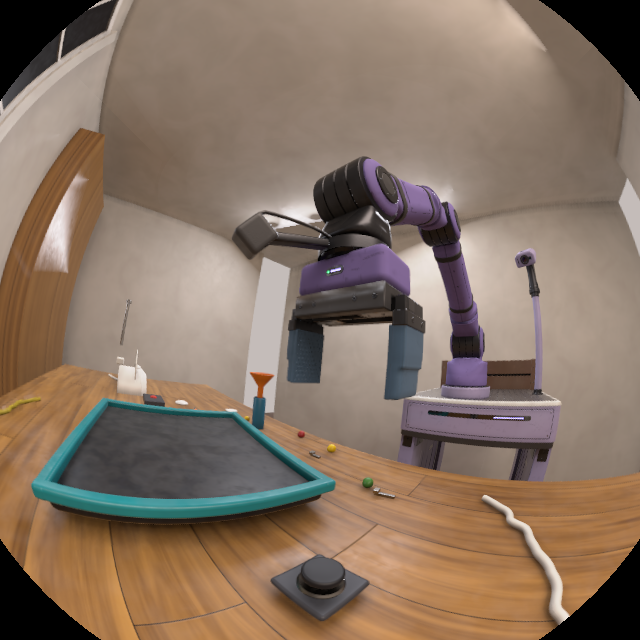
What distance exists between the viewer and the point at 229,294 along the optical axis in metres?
2.865

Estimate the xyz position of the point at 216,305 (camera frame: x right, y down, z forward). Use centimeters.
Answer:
(-129.4, -18.1, 272.6)

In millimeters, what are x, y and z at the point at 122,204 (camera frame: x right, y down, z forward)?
(-2288, -1338, 1782)

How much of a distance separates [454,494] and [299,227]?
104.83 inches

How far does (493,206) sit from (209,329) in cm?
336.6

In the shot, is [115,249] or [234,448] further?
[115,249]

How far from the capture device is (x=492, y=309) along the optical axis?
162.0 centimetres

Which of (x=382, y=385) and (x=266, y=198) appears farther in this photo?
(x=382, y=385)

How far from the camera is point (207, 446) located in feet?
1.591

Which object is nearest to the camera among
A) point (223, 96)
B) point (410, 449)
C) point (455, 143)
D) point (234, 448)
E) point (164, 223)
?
point (234, 448)

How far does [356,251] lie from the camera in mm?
182

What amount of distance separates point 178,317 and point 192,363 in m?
0.564

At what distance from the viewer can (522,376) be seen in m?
0.794

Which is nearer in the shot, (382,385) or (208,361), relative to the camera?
(382,385)

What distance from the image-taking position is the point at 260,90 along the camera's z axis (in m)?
0.885

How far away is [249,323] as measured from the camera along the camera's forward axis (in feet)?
10.052

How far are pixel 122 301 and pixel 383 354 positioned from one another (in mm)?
2847

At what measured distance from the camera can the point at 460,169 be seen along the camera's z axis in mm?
1309

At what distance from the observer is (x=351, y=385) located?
249.3cm

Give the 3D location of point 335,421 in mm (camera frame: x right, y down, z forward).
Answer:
(179, 1175, 2530)

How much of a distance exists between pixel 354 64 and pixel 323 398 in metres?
3.082

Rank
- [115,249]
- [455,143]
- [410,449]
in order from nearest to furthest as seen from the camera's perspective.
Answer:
[410,449] → [455,143] → [115,249]

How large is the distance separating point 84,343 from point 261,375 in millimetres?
2278
